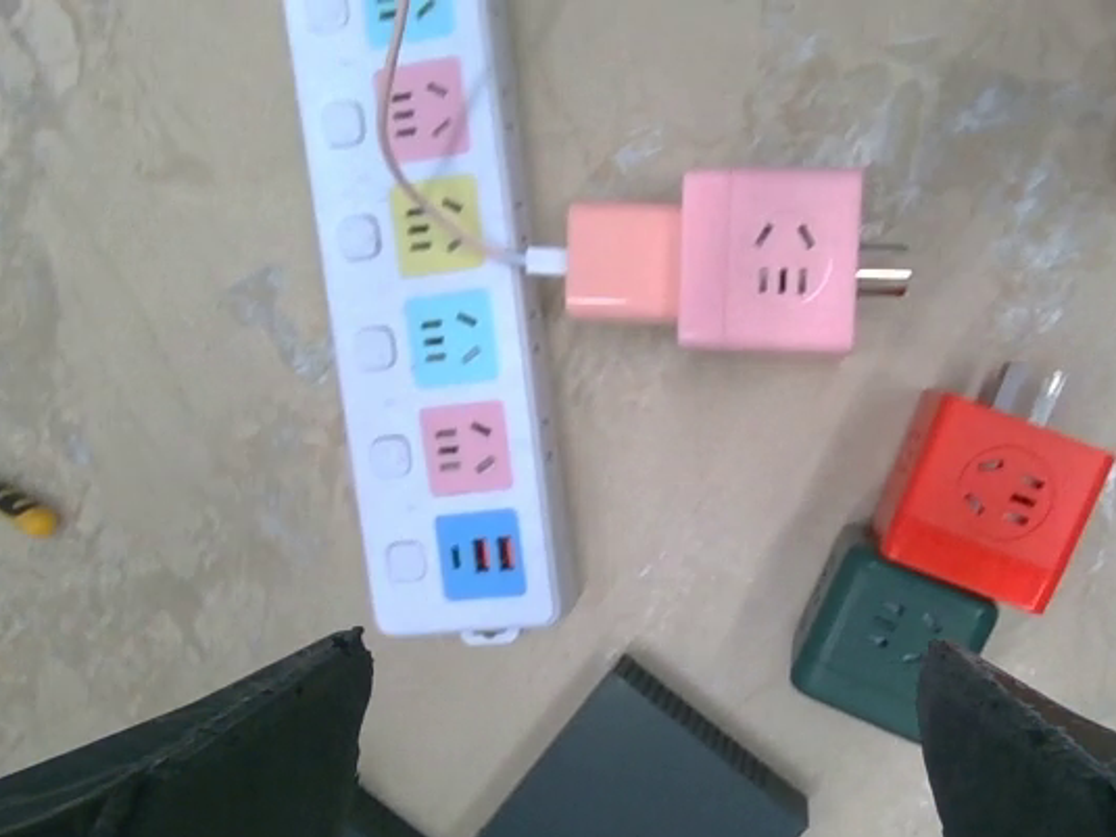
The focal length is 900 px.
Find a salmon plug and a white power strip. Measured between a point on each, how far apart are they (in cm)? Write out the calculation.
Salmon plug: at (622, 261), depth ≈ 30.9 cm
White power strip: at (430, 316), depth ≈ 34.0 cm
Difference in the image plane ≈ 7.6 cm
Depth difference = 34.0 - 30.9 = 3.1 cm
Straight-line distance = sqrt(difference in the image plane^2 + depth difference^2) = sqrt(7.6^2 + 3.1^2) = 8.2 cm
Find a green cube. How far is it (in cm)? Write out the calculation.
Pixel: (889, 637)
Edge pixels: (840, 711), (920, 576)
Size in the image = sqrt((920 - 840)^2 + (711 - 576)^2) = 157 px
Physical size ≈ 5.5 cm
Depth = focal length * physical size / size in the image = 900 * 5.5 / 157 = 31.5 cm
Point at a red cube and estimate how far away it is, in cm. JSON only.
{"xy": [998, 497], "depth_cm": 29.3}
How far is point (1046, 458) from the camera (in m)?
0.290
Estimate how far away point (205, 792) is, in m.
0.094
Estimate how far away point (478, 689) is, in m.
0.392
